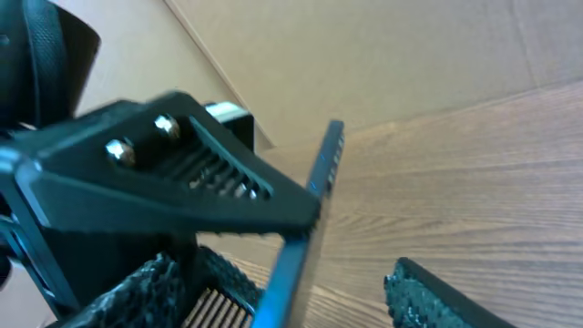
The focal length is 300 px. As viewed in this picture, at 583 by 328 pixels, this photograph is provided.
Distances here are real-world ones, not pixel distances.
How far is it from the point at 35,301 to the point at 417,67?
0.870m

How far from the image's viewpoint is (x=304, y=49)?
631 millimetres

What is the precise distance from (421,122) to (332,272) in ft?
1.079

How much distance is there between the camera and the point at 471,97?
1.615ft

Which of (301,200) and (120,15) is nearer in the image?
(301,200)

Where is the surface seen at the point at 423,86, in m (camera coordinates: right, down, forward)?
(0.241, -0.138, 0.529)

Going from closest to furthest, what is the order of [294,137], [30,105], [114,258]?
1. [114,258]
2. [30,105]
3. [294,137]

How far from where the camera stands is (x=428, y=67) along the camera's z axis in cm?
50.2

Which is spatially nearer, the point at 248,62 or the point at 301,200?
the point at 301,200

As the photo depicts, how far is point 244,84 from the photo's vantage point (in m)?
0.838

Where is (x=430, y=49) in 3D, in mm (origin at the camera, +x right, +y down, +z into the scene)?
(232, -185, 481)

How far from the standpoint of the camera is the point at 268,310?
0.069 m

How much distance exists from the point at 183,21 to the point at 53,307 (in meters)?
0.864

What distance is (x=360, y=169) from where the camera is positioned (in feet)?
1.817

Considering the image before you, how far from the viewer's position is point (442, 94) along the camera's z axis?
0.518 meters

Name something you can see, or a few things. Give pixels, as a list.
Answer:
- phone [317,190]

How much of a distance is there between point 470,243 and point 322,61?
17.76 inches

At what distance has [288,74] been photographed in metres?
0.710
